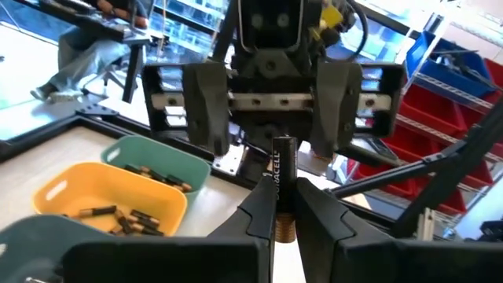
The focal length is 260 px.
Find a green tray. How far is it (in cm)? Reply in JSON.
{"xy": [137, 150], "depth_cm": 44.2}
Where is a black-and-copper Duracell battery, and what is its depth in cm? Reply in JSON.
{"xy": [284, 142], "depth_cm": 9.8}
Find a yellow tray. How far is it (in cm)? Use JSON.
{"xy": [95, 185], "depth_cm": 35.5}
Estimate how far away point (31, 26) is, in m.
2.64
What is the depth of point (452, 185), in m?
0.50
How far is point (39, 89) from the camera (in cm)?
197.5
